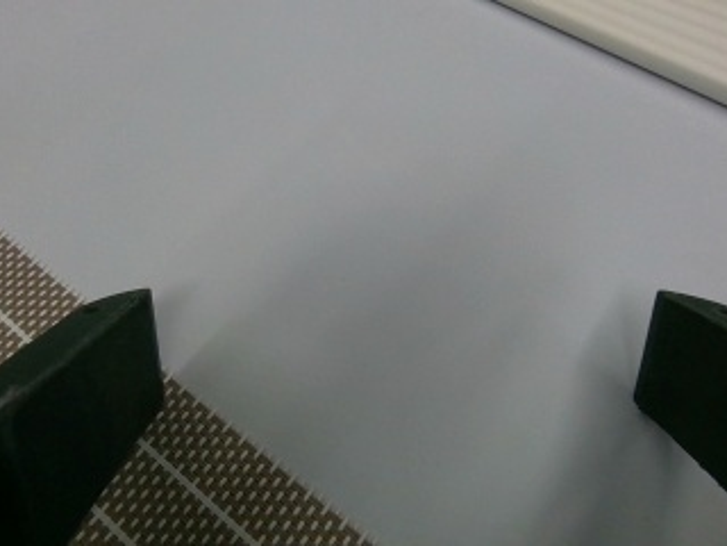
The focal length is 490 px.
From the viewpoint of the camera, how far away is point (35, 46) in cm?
14.2

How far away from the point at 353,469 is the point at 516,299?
4.9 centimetres

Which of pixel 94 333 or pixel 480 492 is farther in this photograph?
pixel 480 492

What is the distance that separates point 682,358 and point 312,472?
6.5 cm

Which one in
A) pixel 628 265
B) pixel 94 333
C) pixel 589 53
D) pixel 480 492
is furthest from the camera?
pixel 589 53

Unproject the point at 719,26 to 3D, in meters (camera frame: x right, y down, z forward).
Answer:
(0.101, -0.070, 0.141)

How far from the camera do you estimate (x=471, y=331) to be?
0.103m

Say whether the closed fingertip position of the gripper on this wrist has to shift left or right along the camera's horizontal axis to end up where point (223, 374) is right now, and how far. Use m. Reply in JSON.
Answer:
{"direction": "left", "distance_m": 0.036}

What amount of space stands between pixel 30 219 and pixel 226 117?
5.3cm

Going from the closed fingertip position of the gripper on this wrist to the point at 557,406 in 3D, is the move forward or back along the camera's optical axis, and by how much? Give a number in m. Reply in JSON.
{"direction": "back", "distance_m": 0.017}

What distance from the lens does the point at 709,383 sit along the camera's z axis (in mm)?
73

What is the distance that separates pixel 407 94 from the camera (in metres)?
0.133

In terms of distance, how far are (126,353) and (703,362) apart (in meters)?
0.087

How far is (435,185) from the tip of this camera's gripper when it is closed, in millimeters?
31

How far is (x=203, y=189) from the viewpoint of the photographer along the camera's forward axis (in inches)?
4.69

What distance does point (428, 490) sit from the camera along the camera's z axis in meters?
0.090

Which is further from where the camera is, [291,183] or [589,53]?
[589,53]

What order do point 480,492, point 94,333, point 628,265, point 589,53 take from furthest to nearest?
point 589,53 → point 628,265 → point 480,492 → point 94,333

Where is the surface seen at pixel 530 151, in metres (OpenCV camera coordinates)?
(0.042, -0.031, 0.124)

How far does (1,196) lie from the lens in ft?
0.387

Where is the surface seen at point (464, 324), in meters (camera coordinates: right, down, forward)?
(0.021, 0.011, 0.104)

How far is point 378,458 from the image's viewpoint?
92 mm

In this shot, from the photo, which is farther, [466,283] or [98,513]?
[466,283]

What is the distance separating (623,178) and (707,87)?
4.0 centimetres

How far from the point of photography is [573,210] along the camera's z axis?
117mm

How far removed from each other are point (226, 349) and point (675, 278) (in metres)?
0.098

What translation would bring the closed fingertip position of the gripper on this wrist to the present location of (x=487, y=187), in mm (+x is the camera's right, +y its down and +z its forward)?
(22, -28, 6)
